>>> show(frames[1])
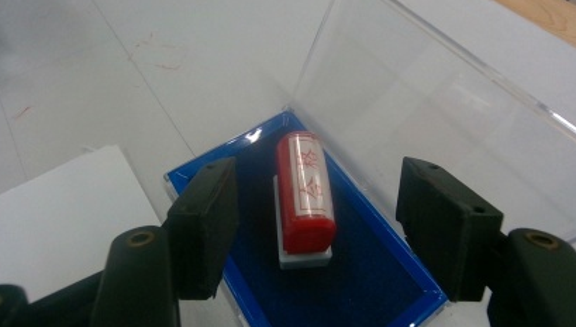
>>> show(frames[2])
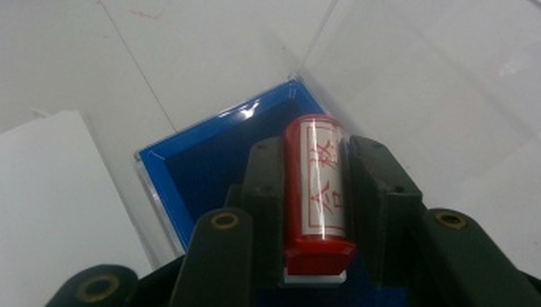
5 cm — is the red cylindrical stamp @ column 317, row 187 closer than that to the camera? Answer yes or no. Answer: No
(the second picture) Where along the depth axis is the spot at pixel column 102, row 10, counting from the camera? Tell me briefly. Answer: Roughly 21.4 cm.
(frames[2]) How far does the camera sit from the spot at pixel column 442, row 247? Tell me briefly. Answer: That's 6.0 cm.
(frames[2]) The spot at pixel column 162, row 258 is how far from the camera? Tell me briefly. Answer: It's 14.8 cm away.
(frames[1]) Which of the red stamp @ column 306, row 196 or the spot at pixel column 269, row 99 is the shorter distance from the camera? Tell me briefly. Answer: Looks like the red stamp @ column 306, row 196.
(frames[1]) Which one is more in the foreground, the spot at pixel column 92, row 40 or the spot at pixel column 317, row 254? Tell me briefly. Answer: The spot at pixel column 317, row 254 is the nearer one.
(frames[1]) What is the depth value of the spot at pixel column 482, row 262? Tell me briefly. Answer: Its depth is about 7.1 cm.
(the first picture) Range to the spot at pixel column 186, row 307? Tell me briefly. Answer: Maybe 15.1 cm.
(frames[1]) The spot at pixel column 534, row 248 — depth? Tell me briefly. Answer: Estimated at 6.3 cm.
